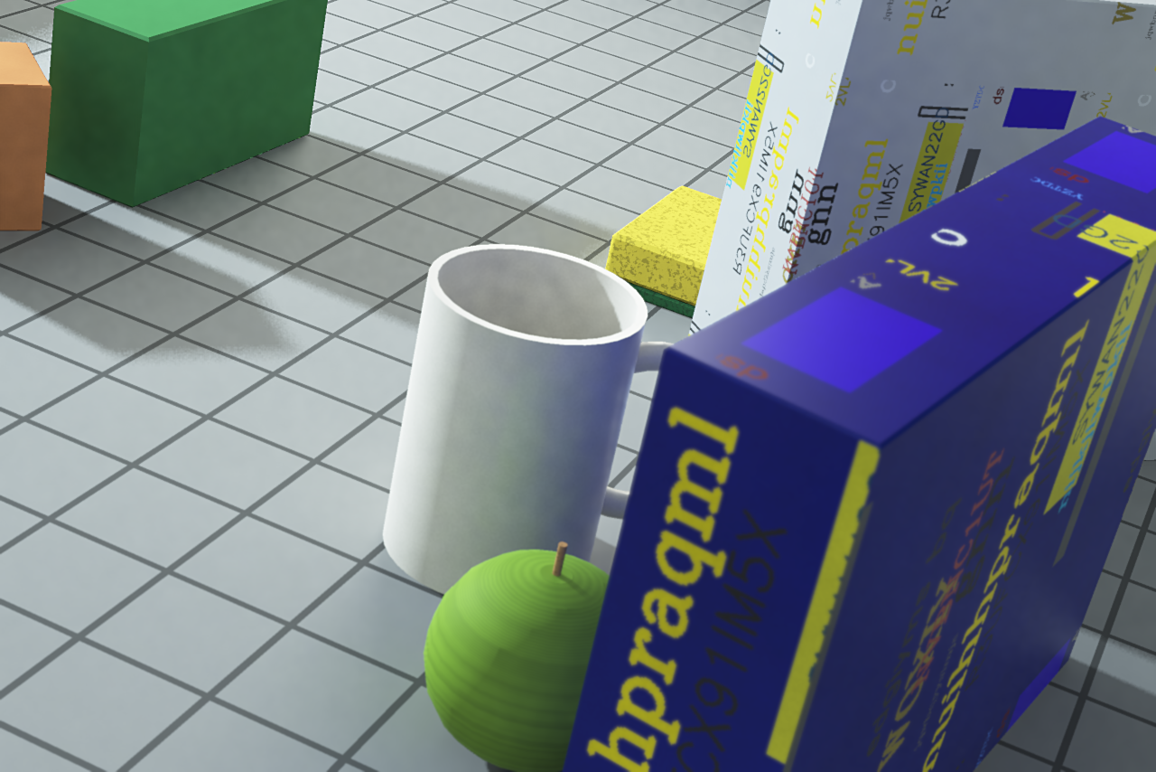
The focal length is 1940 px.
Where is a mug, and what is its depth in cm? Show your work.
Location: (513, 409)
Opposite edges: (406, 406), (616, 443)
Apparent size = √((616 - 406)² + (443 - 406)²) = 213 px
True size ≈ 7.1 cm
Distance from the camera = focal length · true size / apparent size = 1940 · 7.1 / 213 = 64.7 cm
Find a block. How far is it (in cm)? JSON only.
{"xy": [176, 89], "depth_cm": 86.9}
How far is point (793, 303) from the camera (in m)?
0.439
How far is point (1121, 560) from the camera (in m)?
0.761
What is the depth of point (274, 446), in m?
0.712
